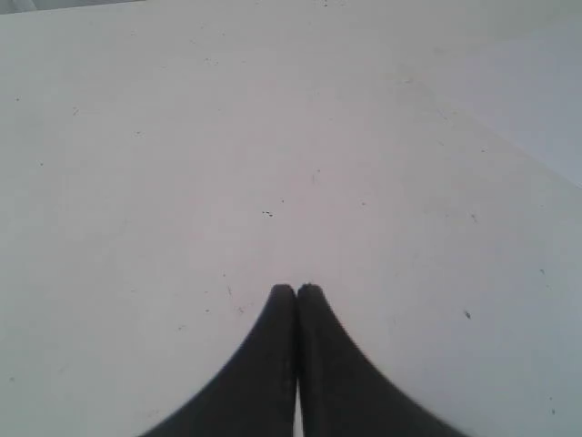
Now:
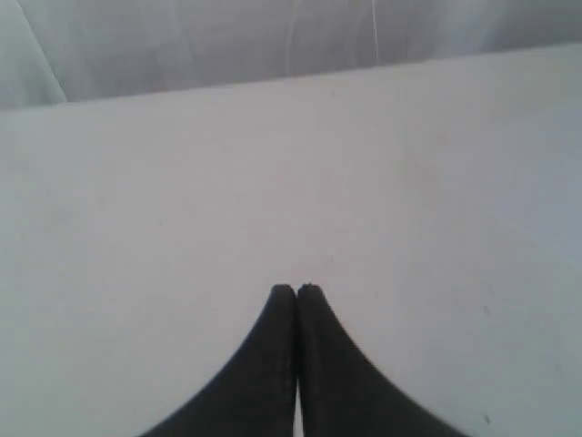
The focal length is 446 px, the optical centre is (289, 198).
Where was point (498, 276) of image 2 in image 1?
[491, 190]
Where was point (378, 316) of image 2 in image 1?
[366, 228]
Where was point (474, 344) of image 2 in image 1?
[462, 255]
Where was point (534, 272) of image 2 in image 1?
[527, 187]
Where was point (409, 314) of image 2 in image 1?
[398, 226]
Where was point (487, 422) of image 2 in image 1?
[471, 328]
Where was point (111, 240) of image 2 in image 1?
[88, 149]
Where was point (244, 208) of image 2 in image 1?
[229, 120]
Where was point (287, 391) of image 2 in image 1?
on the gripper
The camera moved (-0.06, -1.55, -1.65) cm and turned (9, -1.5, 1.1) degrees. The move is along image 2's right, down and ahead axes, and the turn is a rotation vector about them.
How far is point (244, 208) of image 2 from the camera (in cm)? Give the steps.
Same point in image 1: (229, 120)
Lens distortion: small
Corrected for the turn = (229, 120) rotated by (-9, 1.5, -1.1) degrees = (241, 192)
Parallax in y = 192 - 208 = -16 px
Pixels from centre = 192 - 198 = -6 px
Depth = (focal length · move down - pixels from centre · move ahead) / parallax = (446 · (-1.55) - (-6) · (-1.65)) / (-16) = (-691.3 - 9.9) / (-16) = -701.2 / (-16) = 43.8 cm
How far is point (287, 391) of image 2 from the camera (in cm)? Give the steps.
Same point in image 1: it moves with the camera, so can't triangulate
Depth by eye ≈ 7.2 cm
